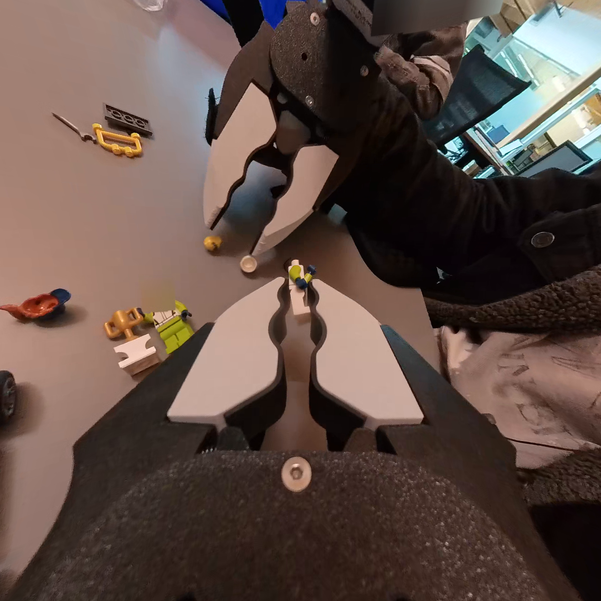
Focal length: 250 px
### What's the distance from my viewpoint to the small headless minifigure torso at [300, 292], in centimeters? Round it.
12

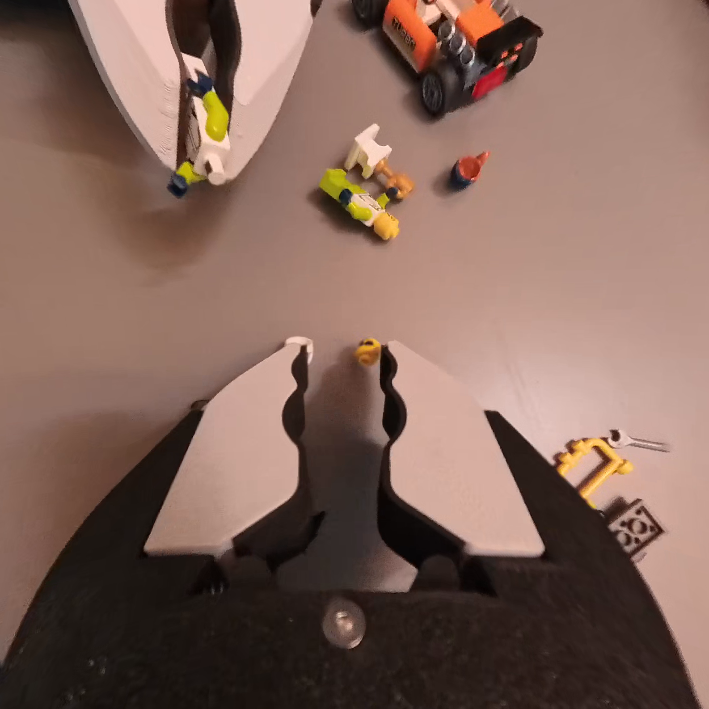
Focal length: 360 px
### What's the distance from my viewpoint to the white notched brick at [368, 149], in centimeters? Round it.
17

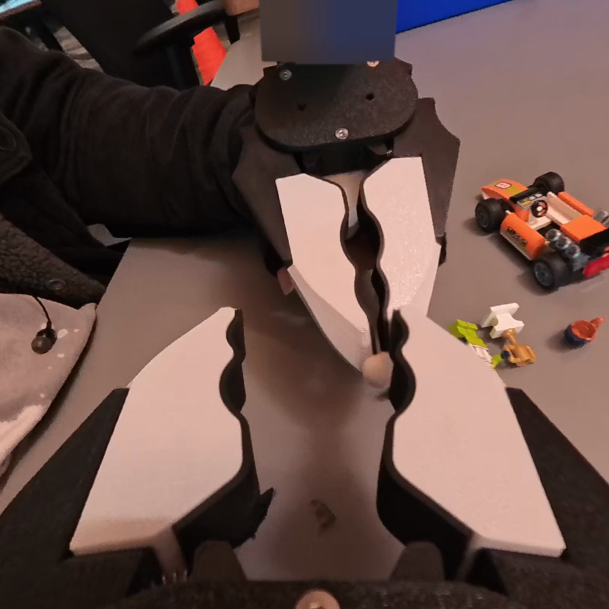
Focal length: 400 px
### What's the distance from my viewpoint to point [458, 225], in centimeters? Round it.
29

